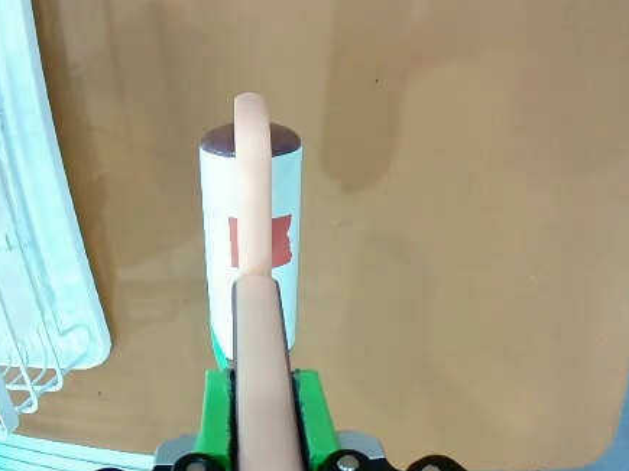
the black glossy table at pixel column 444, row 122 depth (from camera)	not visible
the spot at pixel column 441, row 305 camera distance	380 millimetres
the table at pixel column 475, row 146 z distance from camera	338 millimetres
